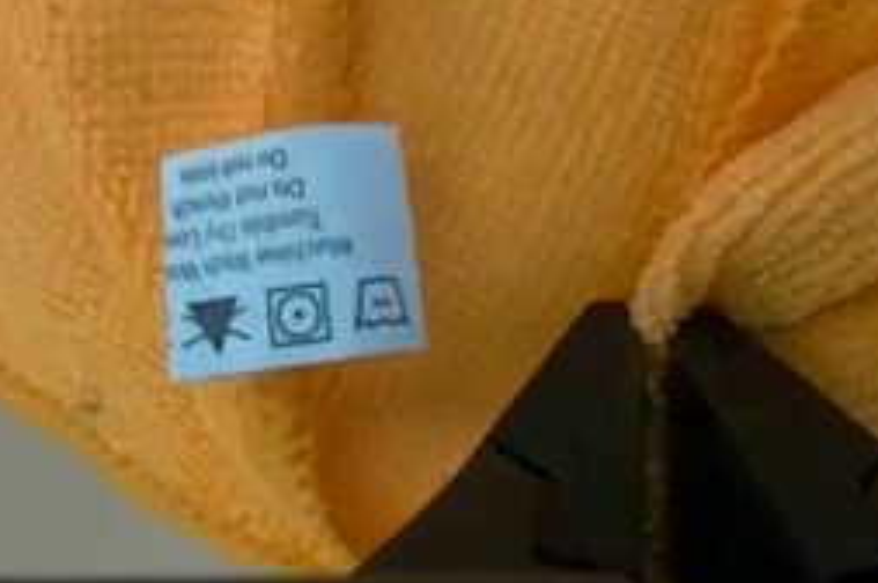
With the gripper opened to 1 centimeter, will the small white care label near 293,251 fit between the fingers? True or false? False
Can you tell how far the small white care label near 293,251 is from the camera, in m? 0.107
